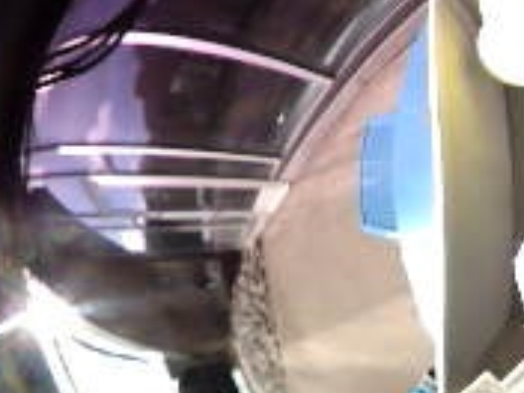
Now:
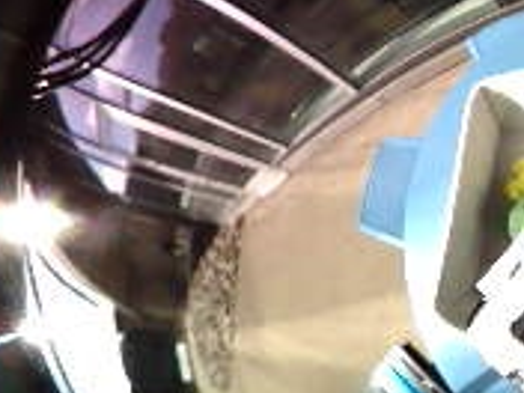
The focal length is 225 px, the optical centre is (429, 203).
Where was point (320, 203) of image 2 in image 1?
[326, 207]
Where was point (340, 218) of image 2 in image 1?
[350, 218]
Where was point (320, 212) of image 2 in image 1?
[328, 216]
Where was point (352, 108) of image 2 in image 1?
[333, 100]
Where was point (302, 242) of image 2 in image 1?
[319, 250]
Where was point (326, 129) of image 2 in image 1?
[313, 129]
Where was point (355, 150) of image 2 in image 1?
[348, 142]
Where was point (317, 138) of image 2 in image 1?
[307, 141]
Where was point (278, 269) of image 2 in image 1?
[304, 281]
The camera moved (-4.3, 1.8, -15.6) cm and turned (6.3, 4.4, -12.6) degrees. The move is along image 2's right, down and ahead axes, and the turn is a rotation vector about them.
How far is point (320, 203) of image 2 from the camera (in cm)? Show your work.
Match in image 1: (326, 207)
Lens distortion: too large to triangulate
Estimated depth ≈ 196.9 cm
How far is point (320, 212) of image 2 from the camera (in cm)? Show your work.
Match in image 1: (328, 216)
Lens distortion: too large to triangulate
Estimated depth ≈ 194.0 cm
